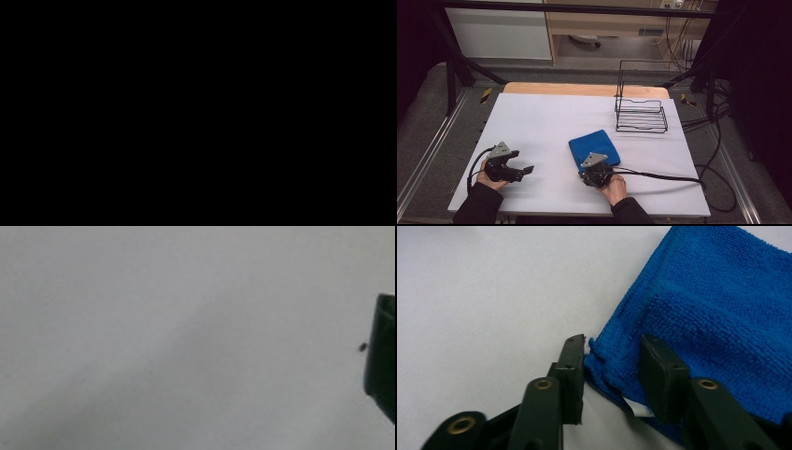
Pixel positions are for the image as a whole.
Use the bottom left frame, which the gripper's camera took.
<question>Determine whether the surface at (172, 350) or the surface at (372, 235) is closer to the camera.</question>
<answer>surface at (172, 350)</answer>
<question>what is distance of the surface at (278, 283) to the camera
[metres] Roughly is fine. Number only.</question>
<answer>0.17</answer>
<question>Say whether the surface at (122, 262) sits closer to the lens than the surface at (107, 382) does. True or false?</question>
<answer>False.</answer>
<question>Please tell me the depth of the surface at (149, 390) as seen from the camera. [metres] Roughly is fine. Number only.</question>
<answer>0.14</answer>
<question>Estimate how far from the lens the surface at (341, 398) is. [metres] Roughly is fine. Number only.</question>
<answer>0.16</answer>
